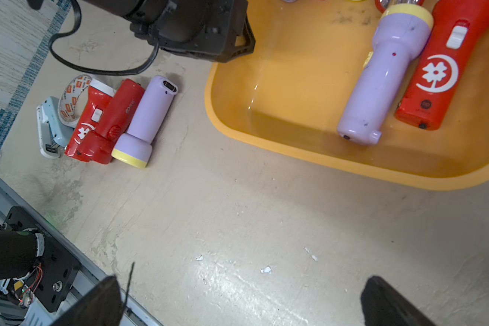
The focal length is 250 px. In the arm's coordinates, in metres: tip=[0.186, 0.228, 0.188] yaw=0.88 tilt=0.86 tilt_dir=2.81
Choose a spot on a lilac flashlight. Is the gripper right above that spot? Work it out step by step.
Lilac flashlight: pixel (401, 36)
Where the gripper would land: (309, 263)
Gap right in the picture ≈ 0.104 m
Gap up in the picture ≈ 0.188 m
Picture right, in the arm's axes = (cos(yaw), sin(yaw)) = (cos(0.88), sin(0.88)) = (0.637, 0.771)
Picture up, in the arm's axes = (-sin(yaw), cos(yaw)) = (-0.771, 0.637)
Move = gap right × picture right + gap up × picture up = 0.104 × (0.637, 0.771) + 0.188 × (-0.771, 0.637) = (-0.079, 0.200) m
New position = tip + move = (0.186, 0.228) + (-0.079, 0.200) = (0.107, 0.428) m
Length of the move = √((-0.079)² + 0.200²) = 0.215 m
Lined up (within 0.02 m)? 0.215 ≥ 0.02, so no
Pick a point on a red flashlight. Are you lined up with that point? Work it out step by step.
Red flashlight: pixel (468, 6)
Where the gripper would land: (309, 263)
Gap right in the picture ≈ 0.157 m
Gap up in the picture ≈ 0.200 m
Picture right, in the arm's axes = (cos(yaw), sin(yaw)) = (cos(0.88), sin(0.88)) = (0.637, 0.771)
Picture up, in the arm's axes = (-sin(yaw), cos(yaw)) = (-0.771, 0.637)
Move = gap right × picture right + gap up × picture up = 0.157 × (0.637, 0.771) + 0.200 × (-0.771, 0.637) = (-0.054, 0.248) m
New position = tip + move = (0.186, 0.228) + (-0.054, 0.248) = (0.132, 0.476) m
Length of the move = √((-0.054)² + 0.248²) = 0.254 m
Lined up (within 0.02 m)? 0.254 ≥ 0.02, so no
